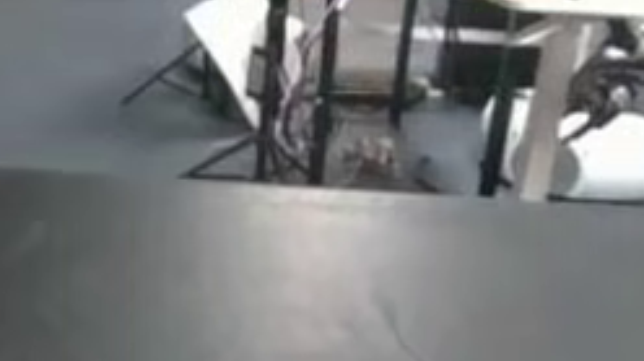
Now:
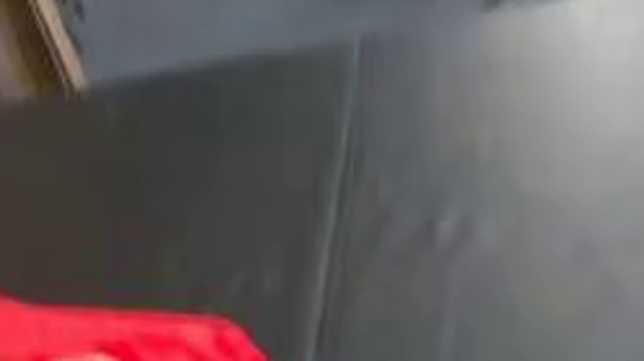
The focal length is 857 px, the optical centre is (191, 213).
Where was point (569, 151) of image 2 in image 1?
[98, 305]
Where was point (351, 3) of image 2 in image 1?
[81, 138]
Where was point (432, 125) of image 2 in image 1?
[9, 261]
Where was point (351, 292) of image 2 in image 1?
out of view
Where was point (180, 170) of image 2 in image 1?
out of view
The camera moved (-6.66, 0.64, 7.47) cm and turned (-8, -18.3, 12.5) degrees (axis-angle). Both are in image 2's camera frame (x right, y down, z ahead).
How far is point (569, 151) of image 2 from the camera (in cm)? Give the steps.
In image 1: (98, 305)
Lens distortion: small
With the camera's turn undone = (98, 305) rotated by (8, 18.3, -12.5) degrees = (382, 173)
Parallax in x = 382 - 569 = -187 px
Pixels from centre = 382 - 191 = 191 px
Depth = (focal length * move right - pixels from centre * move ahead) / parallax = (857 * (-6.66) - 191 * 7.47) / (-187) = (-5707.62 - 1426.77) / (-187) = -7134.39 / (-187) = 38.2 cm
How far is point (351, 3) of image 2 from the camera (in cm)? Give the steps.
In image 1: (81, 138)
Lens distortion: small
With the camera's turn undone = (81, 138) rotated by (8, 18.3, -12.5) degrees = (328, 10)
Parallax in x = 328 - 351 = -23 px
Pixels from centre = 328 - 191 = 137 px
Depth = (focal length * move right - pixels from centre * move ahead) / parallax = (857 * (-6.66) - 137 * 7.47) / (-23) = (-5707.62 - 1023.39) / (-23) = -6731.01 / (-23) = 292.7 cm
